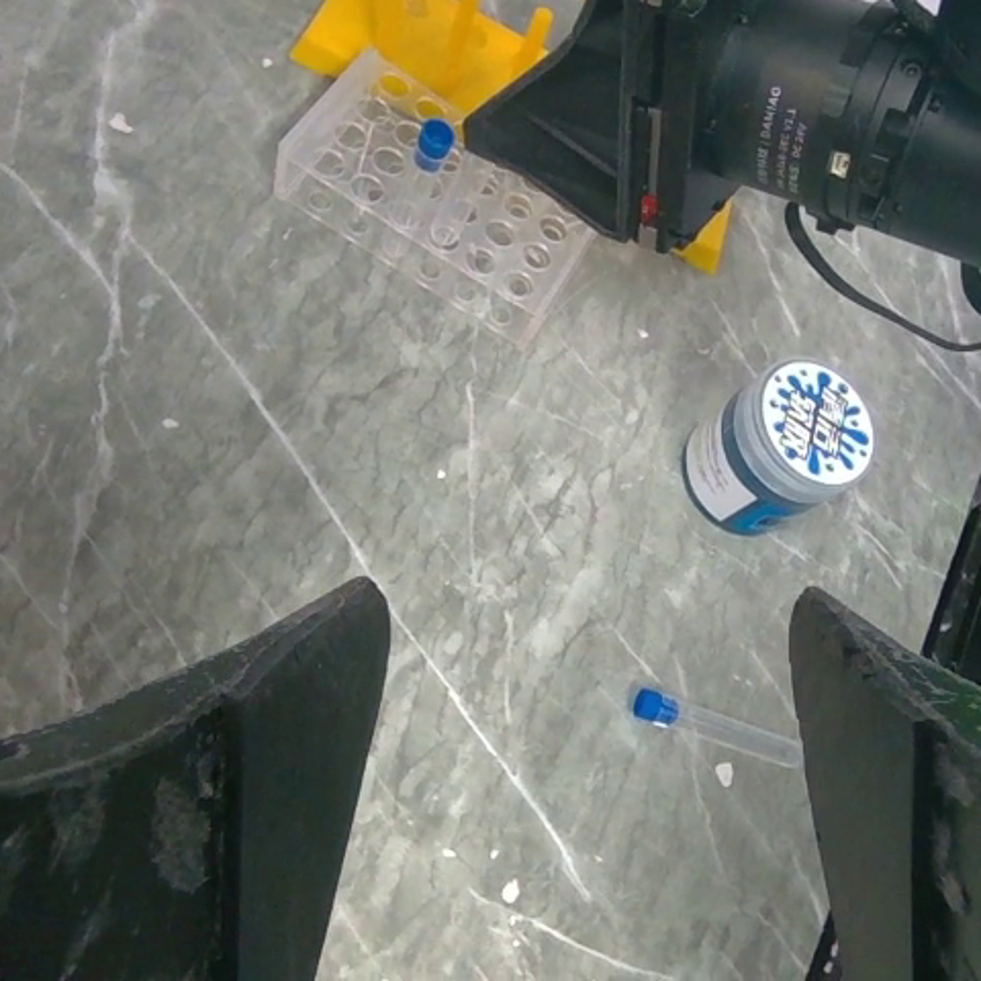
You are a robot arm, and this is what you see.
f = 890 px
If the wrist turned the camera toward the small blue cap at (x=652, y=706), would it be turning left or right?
Right
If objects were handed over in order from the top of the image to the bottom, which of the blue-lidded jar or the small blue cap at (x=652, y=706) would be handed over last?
The small blue cap
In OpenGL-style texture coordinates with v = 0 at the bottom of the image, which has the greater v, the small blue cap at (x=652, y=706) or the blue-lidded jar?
The blue-lidded jar
